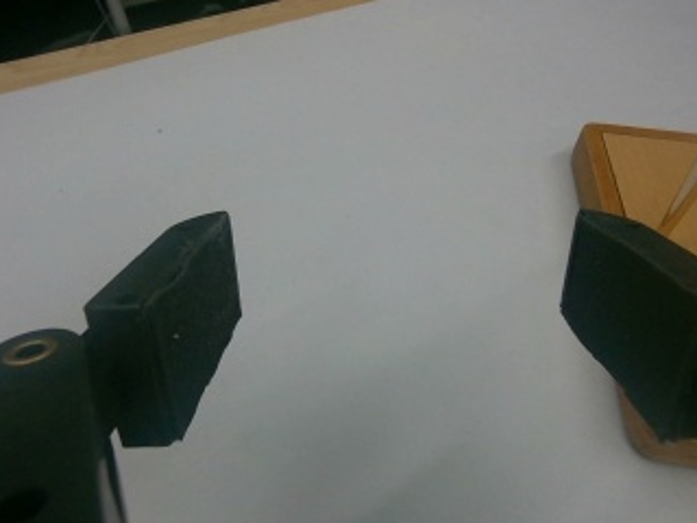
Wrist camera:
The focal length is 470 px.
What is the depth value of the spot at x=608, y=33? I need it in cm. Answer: It's 38.2 centimetres away.
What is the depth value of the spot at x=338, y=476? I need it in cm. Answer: It's 15.1 centimetres away.
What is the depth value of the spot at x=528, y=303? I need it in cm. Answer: It's 19.6 centimetres away.
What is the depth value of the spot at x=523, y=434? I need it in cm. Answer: It's 15.9 centimetres away.
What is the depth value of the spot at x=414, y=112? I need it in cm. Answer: It's 29.8 centimetres away.
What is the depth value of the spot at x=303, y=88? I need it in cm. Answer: It's 31.7 centimetres away.
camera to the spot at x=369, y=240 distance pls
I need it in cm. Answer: Roughly 22.2 centimetres.
